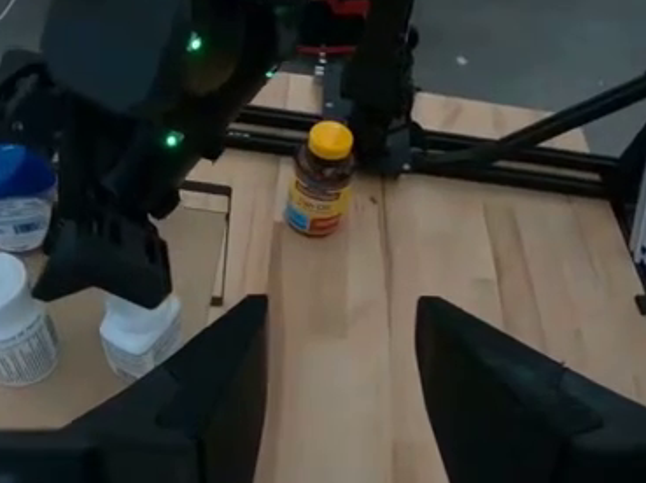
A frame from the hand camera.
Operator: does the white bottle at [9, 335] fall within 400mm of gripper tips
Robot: yes
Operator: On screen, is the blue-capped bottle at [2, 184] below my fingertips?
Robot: No.
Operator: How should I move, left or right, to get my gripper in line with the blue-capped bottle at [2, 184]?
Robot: Should be left.
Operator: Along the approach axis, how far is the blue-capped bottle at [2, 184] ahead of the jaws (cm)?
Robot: About 28.1cm, forward only.
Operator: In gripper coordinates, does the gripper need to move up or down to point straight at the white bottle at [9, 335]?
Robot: It's down in the gripper's frame.
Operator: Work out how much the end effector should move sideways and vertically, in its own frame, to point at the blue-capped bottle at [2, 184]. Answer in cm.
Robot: Go 21.8cm to the left and 5.0cm down.
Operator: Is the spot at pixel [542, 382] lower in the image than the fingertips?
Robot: Yes.
